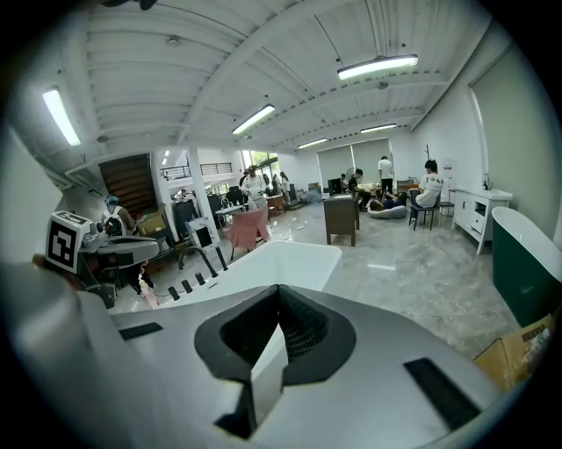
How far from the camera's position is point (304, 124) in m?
3.456

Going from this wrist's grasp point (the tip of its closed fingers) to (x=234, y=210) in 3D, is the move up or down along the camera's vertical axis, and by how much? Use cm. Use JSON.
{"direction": "up", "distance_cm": 41.8}

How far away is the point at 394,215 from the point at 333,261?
9.236ft

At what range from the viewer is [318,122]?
3.427 metres

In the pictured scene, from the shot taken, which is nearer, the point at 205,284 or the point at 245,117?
the point at 205,284

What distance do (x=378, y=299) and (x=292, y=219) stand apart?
331.9 cm

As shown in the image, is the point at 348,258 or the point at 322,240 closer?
the point at 348,258

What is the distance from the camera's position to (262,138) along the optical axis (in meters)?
4.089

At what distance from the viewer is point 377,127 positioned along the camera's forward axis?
120.03 inches

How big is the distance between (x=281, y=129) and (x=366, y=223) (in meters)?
3.621

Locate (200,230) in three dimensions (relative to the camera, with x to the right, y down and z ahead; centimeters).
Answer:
(-179.5, 16.3, 271.6)

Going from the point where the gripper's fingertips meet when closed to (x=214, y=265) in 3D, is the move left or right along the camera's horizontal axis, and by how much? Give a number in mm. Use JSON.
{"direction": "left", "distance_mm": 1195}

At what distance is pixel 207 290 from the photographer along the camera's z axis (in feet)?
2.588

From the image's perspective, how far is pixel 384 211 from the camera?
2593 millimetres

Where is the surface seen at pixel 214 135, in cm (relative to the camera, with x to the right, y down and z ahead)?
(-180.1, -238.9, 302.2)

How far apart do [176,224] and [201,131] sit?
2404 mm

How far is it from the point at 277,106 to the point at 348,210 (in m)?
2.641

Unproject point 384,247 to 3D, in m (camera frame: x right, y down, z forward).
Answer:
(1.545, 0.372, 1.681)

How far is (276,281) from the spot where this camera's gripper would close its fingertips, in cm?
124.7

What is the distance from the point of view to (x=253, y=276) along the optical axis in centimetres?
108.6

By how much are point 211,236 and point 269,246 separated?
7.403 feet

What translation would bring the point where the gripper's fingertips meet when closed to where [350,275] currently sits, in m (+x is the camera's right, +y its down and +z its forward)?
(0.808, 0.554, 1.257)

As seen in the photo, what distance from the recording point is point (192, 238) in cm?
270.0

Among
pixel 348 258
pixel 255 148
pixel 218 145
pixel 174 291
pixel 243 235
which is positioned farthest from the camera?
pixel 255 148

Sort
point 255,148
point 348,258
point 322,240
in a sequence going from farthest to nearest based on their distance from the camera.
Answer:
point 255,148 → point 322,240 → point 348,258

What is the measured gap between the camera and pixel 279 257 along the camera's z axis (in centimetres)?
127.3

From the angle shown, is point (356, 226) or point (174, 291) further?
point (356, 226)
